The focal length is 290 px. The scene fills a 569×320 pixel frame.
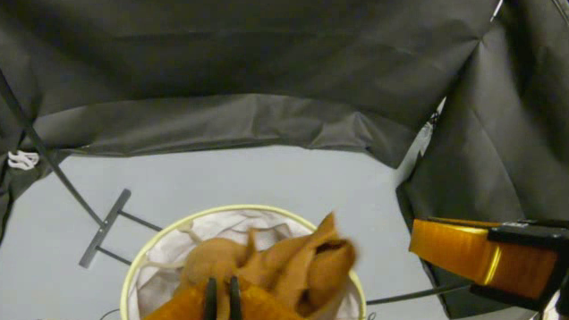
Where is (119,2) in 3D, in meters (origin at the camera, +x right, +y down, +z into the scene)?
(-0.302, -0.354, 0.395)

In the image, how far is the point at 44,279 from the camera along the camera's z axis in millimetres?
523

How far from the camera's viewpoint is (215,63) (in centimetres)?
61.5

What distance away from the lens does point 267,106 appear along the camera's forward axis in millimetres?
816

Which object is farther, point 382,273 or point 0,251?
point 382,273

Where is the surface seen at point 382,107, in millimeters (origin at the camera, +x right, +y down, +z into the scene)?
(351, -204, 941)

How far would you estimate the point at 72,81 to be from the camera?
0.517 meters

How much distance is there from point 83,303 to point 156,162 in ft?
1.866

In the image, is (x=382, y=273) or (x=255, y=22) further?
(x=382, y=273)

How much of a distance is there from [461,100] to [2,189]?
1.566 m

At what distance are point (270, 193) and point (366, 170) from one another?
16.97 inches

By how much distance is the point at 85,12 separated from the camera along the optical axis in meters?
0.383

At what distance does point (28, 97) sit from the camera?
19.28 inches

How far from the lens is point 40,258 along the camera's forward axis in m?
0.549

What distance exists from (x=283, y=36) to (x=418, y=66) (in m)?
0.475

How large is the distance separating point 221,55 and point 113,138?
17.90 inches

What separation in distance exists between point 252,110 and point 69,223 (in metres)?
0.685

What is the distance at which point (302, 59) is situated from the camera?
0.674 meters

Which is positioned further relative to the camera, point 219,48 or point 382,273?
point 382,273

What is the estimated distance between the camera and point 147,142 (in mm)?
803

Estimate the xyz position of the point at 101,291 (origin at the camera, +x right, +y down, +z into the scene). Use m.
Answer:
(-0.487, 0.431, 0.583)
